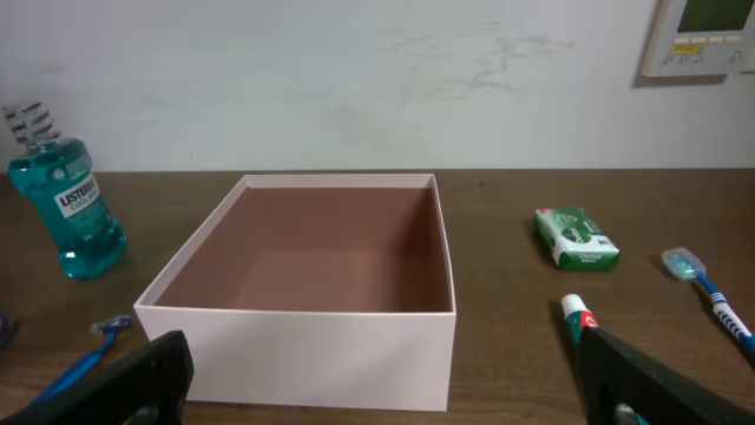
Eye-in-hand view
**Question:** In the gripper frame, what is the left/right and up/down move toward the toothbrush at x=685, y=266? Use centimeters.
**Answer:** Right 30.0cm and down 12.9cm.

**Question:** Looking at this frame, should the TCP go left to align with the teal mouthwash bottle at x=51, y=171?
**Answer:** Yes.

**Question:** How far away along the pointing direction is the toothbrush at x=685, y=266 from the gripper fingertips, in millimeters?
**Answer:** 242mm.

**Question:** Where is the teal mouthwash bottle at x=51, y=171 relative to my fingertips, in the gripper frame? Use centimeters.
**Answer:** Left 30.4cm, down 4.3cm and forward 26.4cm.

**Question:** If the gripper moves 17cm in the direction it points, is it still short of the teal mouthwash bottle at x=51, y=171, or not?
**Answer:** Yes.

